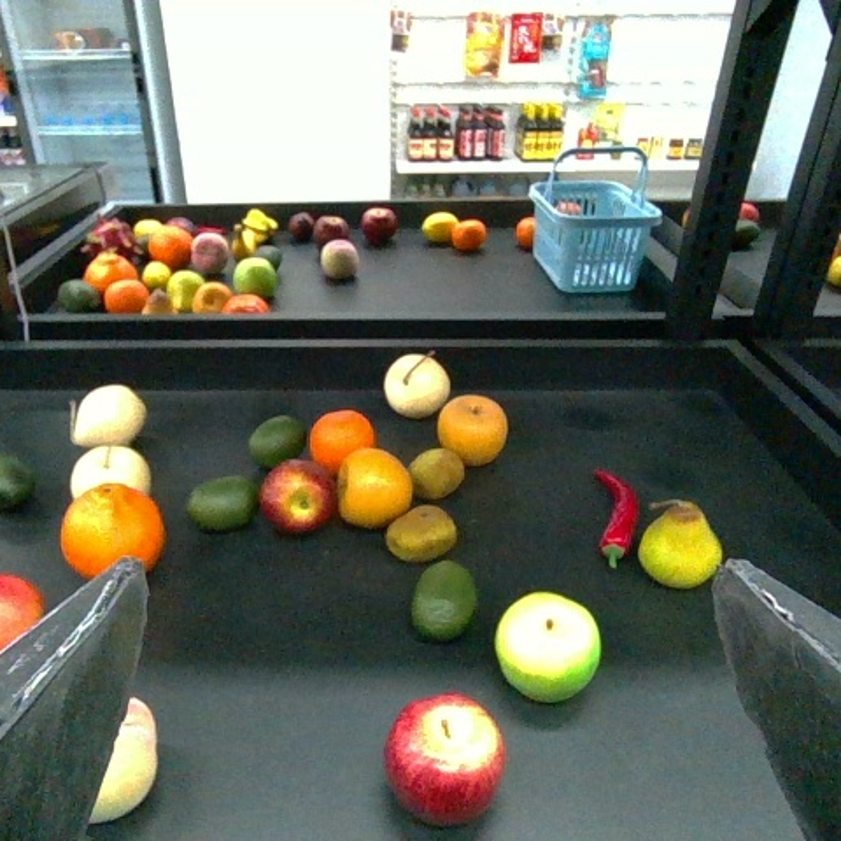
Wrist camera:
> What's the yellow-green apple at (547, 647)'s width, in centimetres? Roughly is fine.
I'd say 8 cm.
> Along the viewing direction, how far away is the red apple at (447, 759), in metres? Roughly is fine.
It's 0.45 m away.
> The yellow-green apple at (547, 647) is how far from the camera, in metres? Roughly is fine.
Estimated at 0.54 m.
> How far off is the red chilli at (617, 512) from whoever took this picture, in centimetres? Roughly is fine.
It's about 75 cm away.
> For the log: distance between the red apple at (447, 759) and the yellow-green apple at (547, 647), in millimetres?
I'd say 134 mm.
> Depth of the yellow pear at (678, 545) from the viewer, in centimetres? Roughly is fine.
I'd estimate 65 cm.
